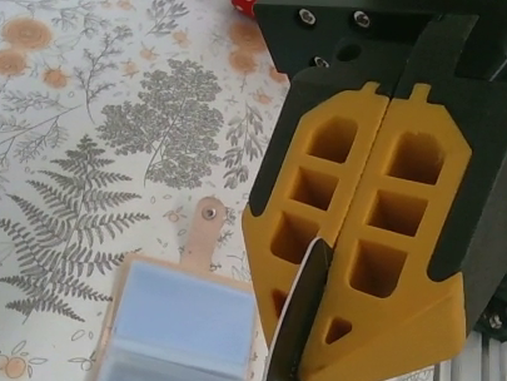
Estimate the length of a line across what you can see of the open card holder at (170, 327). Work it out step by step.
Physical span ≈ 10.2 cm
Edges: (103, 331), (247, 374)
Apparent span = √((247 − 103)² + (374 − 331)²) = 150 px
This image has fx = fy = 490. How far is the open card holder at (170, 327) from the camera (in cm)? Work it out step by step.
Depth = focal length × physical span ÷ apparent span = 490 × 10.2 ÷ 150 = 33.3 cm
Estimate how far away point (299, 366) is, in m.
0.103
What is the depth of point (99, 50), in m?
0.450
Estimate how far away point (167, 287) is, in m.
0.350
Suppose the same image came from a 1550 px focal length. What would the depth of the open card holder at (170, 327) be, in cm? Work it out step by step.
Depth = focal length × physical span ÷ apparent span = 1550 × 10.2 ÷ 150 = 105.4 cm
